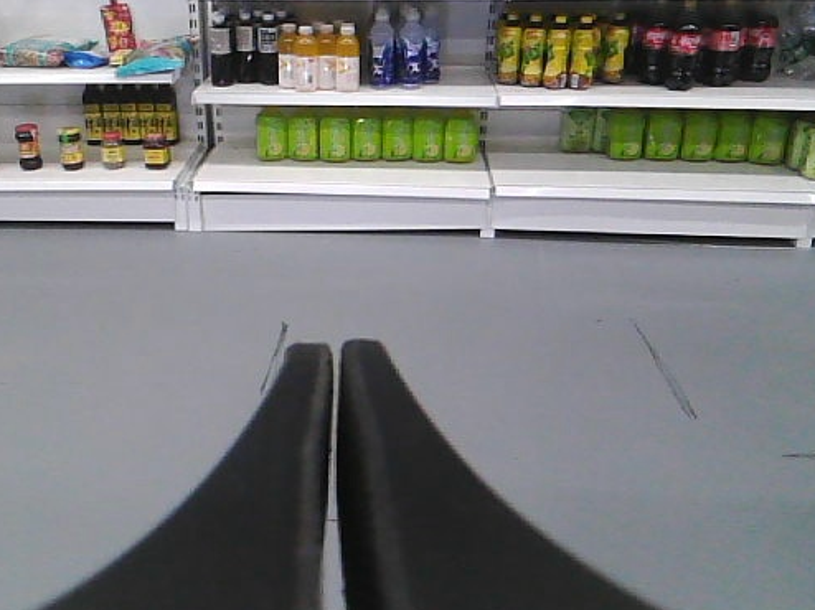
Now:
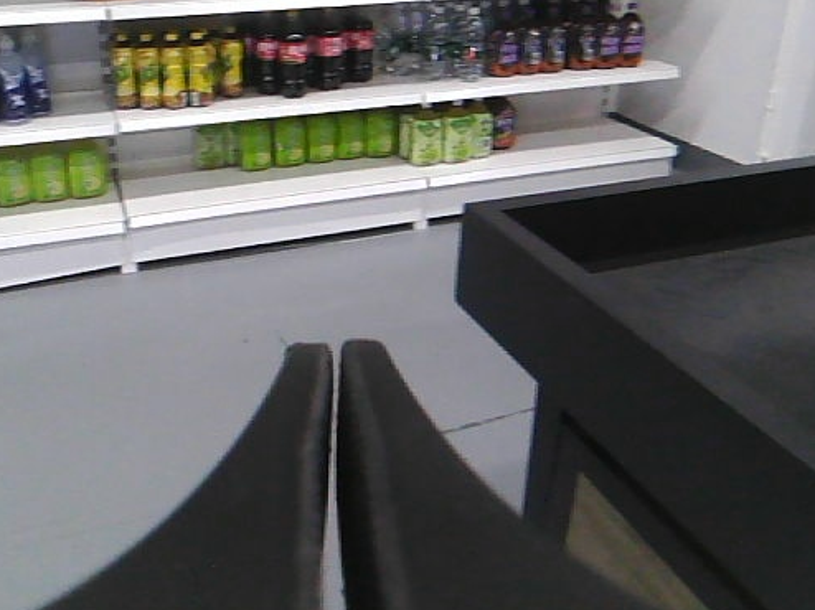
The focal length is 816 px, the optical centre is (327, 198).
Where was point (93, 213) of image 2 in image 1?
[461, 177]
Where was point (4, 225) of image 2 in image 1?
[386, 175]
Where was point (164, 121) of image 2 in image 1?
[541, 99]
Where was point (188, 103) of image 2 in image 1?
[567, 84]
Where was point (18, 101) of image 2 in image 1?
[415, 68]
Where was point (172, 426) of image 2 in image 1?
[520, 375]
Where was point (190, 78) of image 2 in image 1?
[573, 60]
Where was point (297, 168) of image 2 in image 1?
[667, 164]
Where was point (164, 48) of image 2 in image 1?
[552, 30]
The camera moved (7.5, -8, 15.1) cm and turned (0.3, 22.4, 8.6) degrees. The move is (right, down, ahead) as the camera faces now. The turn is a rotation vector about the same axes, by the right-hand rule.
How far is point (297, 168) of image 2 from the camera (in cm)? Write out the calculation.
Same point in image 1: (667, 164)
Lens distortion: small
Without the rotation = (667, 164) rotated by (-0.3, -22.4, -8.6) degrees = (323, 147)
Shift in x = 323 - 297 = 26 px
Pixels from centre = 323 - 327 = -4 px
Depth = (focal length · move right - pixels from centre · move ahead) / shift = (816 · 7.5 - (-4) · 15.1) / 26 = (6120 - (-60.4)) / 26 = 6180.4 / 26 = 237.7 cm
